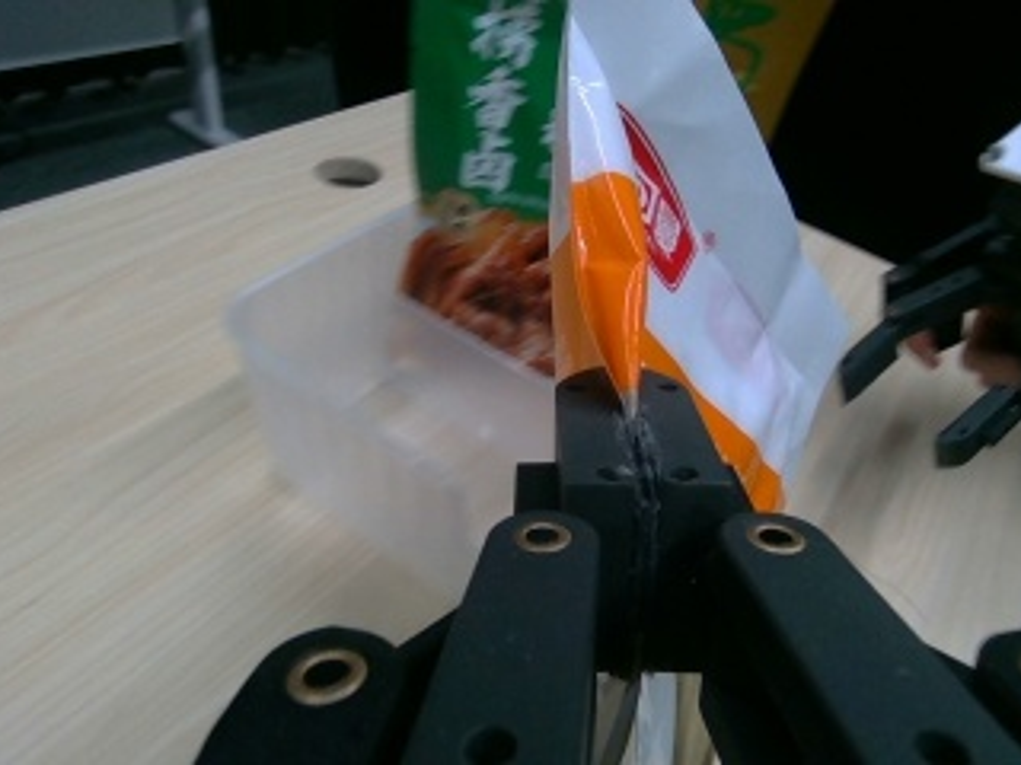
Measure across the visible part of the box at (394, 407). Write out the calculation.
Real span ≈ 10.2 cm
Endpoints: (296, 486), (478, 341)
Span in the image = √((478 - 296)² + (486 - 341)²) = 233 px
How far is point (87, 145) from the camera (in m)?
1.742
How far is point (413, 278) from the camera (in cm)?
34.9
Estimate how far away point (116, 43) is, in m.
1.780
